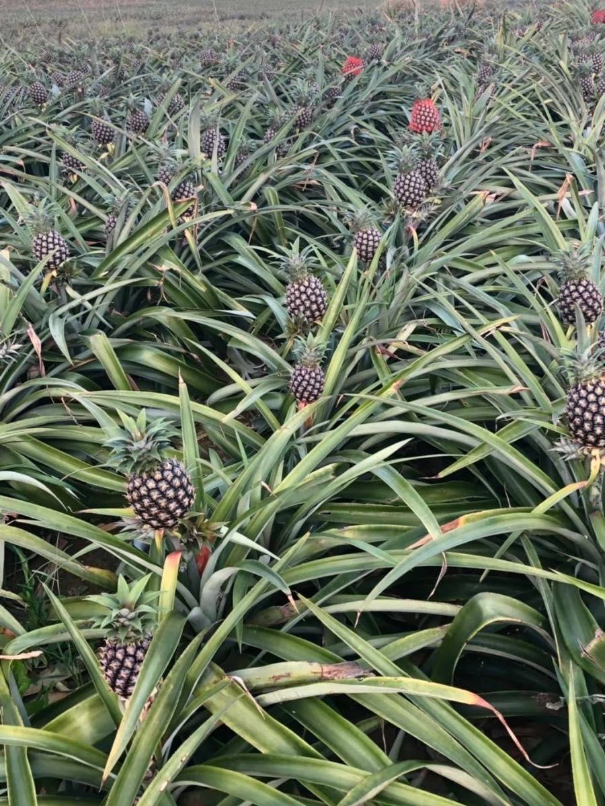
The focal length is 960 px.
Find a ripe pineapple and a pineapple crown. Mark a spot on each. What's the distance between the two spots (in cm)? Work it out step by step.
Ripe pineapple: at (126, 633), depth ≈ 161.0 cm
Pineapple crown: at (140, 443), depth ≈ 172.2 cm
Gap across the image ≈ 31.5 cm
Depth gap = 172.2 − 161.0 = 11.2 cm
Straight-line distance = √(gap across the image² + depth gap²) = √(31.5² + 11.2²) = 33.4 cm
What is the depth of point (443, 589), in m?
2.26
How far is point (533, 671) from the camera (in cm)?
212.2
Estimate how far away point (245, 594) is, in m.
2.03
